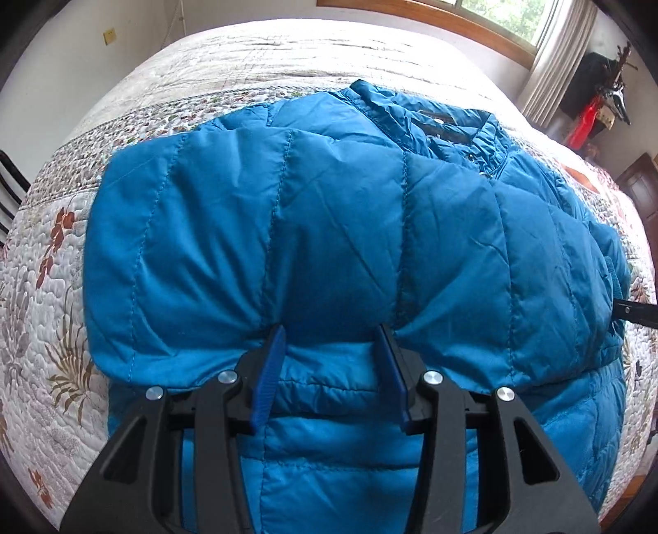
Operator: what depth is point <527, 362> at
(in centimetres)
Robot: 9.6
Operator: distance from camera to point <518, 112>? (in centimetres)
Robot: 31.4
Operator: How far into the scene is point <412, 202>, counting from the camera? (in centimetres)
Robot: 11.6
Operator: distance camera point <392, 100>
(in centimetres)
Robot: 20.9
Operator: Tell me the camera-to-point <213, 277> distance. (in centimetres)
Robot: 10.0
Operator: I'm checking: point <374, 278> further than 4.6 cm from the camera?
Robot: Yep
